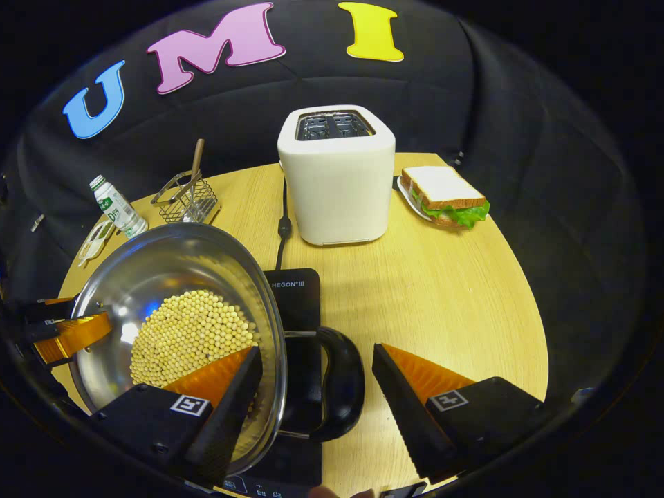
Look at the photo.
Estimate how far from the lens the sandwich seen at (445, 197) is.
It's 268 mm away.
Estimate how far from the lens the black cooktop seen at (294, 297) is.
It's 211 mm away.
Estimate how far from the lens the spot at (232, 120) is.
It's 478 mm away.
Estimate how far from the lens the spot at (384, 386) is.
It's 109 mm away.
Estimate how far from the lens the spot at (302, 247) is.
It's 316 mm away.
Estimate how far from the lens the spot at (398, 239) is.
It's 306 mm away.
